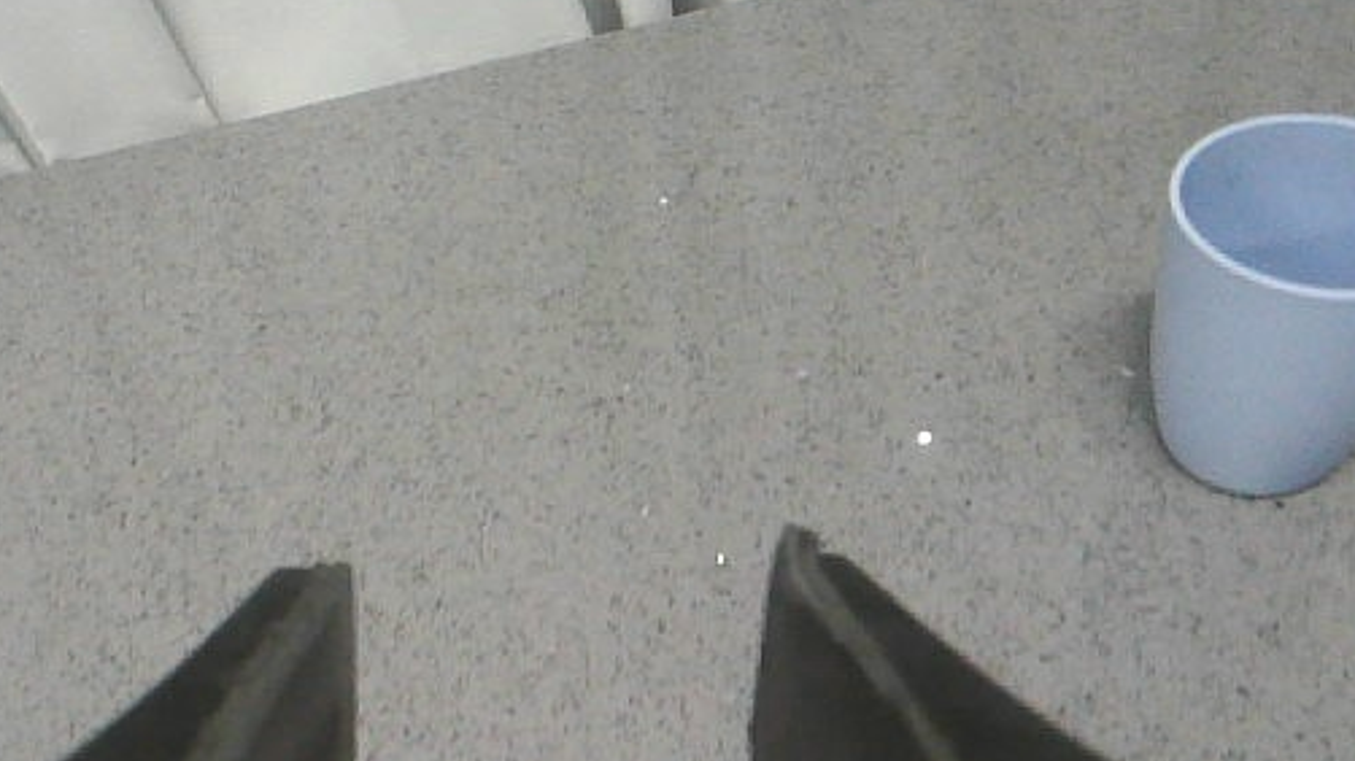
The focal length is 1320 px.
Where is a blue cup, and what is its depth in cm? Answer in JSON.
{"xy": [1278, 349], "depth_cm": 36.5}
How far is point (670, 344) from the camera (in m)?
0.518
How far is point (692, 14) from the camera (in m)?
0.674
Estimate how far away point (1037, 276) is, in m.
0.511
